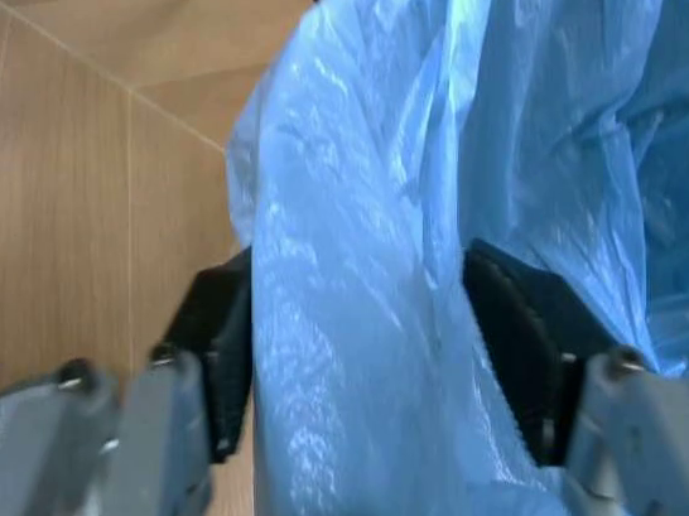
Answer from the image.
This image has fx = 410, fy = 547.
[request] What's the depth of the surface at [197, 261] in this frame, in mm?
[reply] 358 millimetres
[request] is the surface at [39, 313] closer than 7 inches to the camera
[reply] nope
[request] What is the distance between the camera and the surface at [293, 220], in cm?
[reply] 11.2 centimetres
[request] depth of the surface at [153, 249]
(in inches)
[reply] 14.2 inches
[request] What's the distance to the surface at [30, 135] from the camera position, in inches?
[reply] 15.9 inches
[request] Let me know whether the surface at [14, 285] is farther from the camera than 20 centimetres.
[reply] yep
